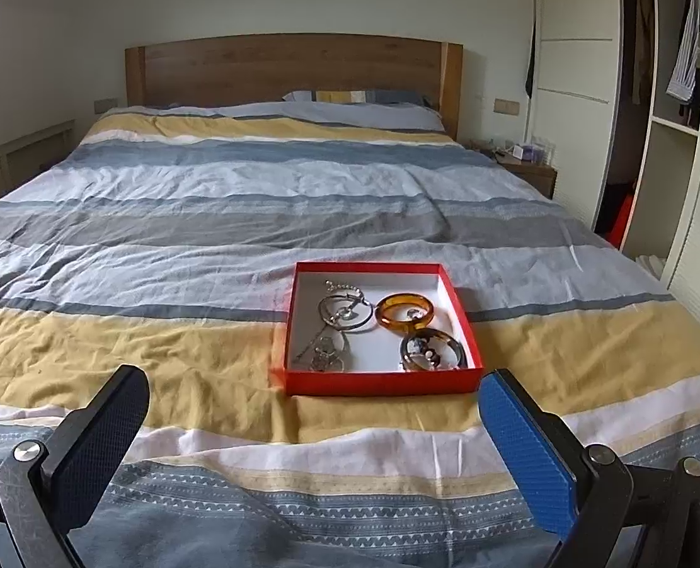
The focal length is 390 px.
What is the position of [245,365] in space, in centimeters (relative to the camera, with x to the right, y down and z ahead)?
(-11.0, 8.9, 40.0)

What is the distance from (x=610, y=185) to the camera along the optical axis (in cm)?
146.3

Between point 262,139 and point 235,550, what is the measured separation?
56.67 inches

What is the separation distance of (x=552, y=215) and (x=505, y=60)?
159.3 cm

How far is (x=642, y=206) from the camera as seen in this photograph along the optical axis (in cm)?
132.0

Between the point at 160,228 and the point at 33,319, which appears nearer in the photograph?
the point at 33,319

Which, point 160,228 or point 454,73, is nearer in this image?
point 160,228

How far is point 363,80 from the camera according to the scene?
1.824 m

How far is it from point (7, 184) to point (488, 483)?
217.1cm

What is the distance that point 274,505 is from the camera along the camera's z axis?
0.261m

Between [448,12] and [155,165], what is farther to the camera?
[448,12]

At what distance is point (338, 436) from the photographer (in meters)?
0.328

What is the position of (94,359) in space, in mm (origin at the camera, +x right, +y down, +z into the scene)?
(-285, 91, 365)

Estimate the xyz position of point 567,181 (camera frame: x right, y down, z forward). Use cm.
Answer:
(112.7, -49.8, 172.0)

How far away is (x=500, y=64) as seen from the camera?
186.6 cm

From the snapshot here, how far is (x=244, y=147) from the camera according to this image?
1.302m

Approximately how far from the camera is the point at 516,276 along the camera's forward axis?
582 mm

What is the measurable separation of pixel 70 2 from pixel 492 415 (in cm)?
268.1

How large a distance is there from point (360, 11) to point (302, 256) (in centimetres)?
175.5

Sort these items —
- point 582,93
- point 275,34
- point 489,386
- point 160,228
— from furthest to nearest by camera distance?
1. point 275,34
2. point 582,93
3. point 160,228
4. point 489,386

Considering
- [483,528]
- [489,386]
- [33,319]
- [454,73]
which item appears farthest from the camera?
[454,73]

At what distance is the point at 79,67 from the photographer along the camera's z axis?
1.616 m

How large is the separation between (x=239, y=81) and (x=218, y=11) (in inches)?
17.35
